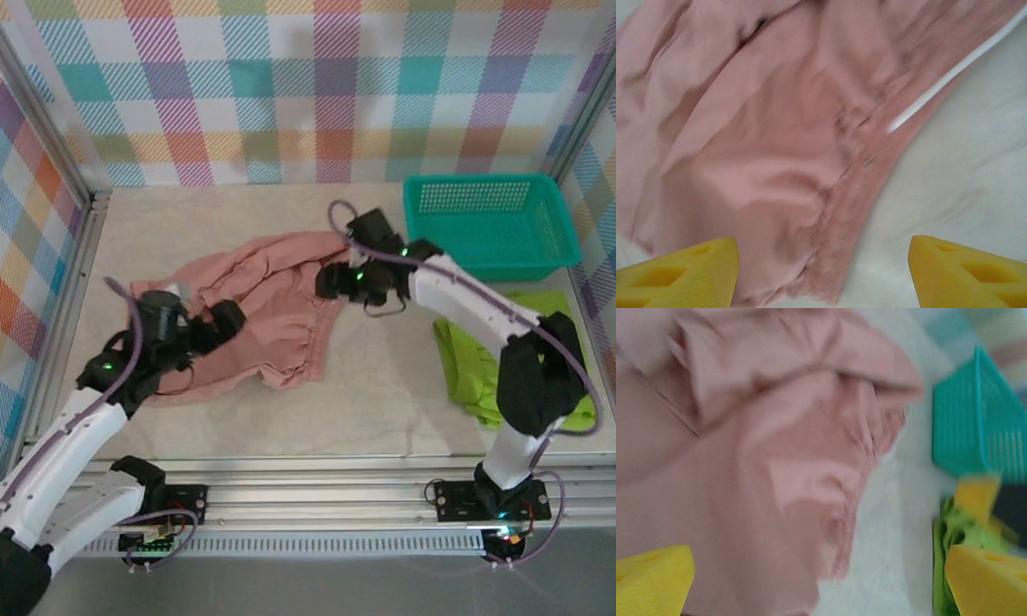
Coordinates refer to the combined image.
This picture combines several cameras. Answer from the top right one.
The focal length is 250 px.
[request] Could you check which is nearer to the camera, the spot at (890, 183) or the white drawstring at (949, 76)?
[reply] white drawstring at (949, 76)
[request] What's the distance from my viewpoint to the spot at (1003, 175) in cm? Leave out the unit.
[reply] 18.0
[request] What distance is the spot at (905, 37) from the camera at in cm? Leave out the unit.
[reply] 19.4
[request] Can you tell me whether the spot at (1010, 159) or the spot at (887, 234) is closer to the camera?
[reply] spot at (1010, 159)
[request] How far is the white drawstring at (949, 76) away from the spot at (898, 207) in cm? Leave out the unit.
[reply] 11.1
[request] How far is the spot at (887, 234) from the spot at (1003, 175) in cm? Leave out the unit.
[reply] 10.0
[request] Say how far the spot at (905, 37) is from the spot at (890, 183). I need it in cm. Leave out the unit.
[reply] 11.8
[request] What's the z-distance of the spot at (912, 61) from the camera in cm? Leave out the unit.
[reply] 19.3
